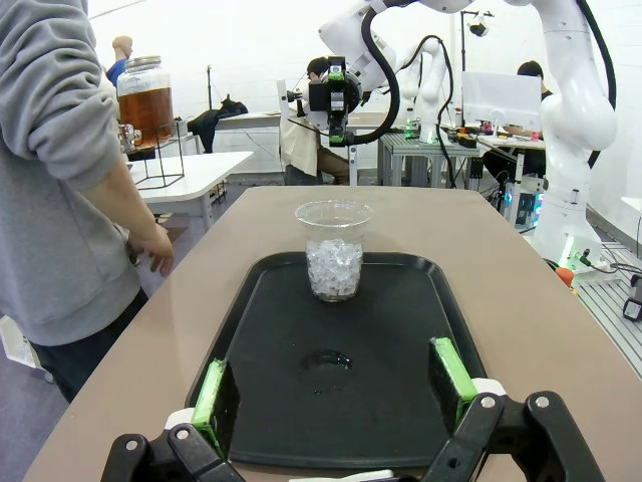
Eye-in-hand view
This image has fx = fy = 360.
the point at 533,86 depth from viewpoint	190 centimeters.
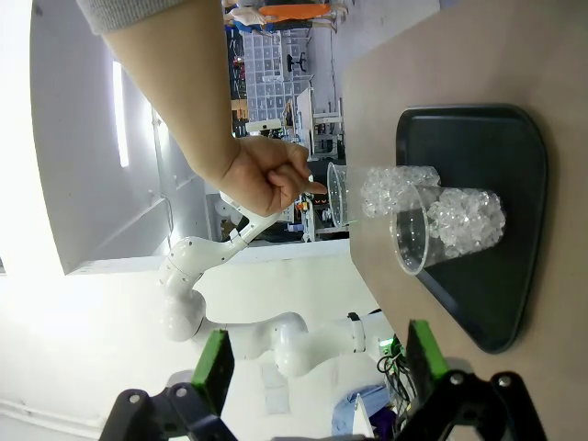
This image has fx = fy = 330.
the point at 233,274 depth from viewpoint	189 centimeters.
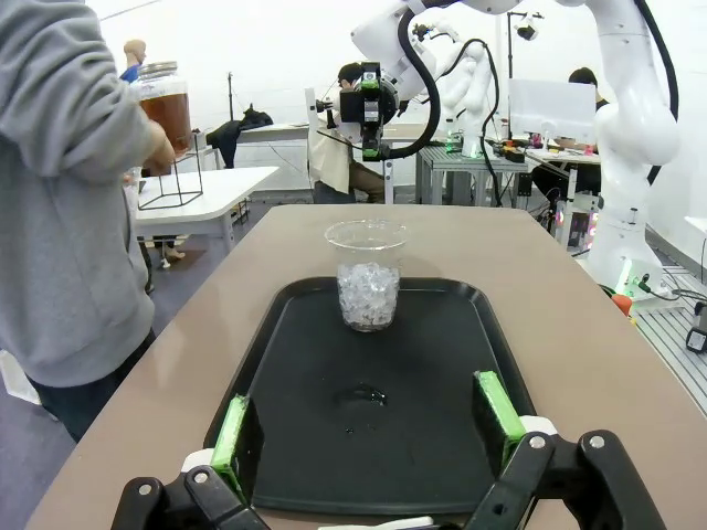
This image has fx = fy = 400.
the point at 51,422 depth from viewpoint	123 centimeters.
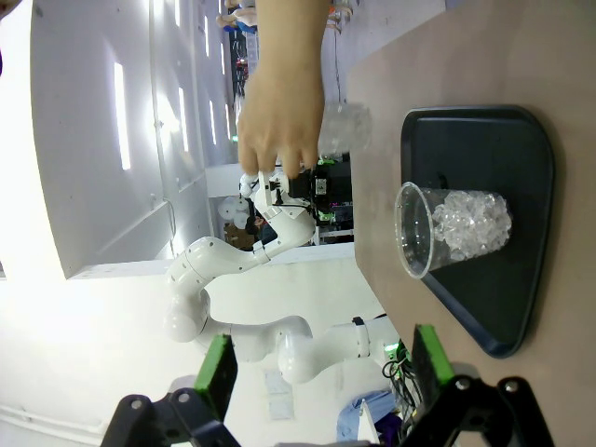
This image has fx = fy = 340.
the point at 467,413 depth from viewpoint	8 centimeters.
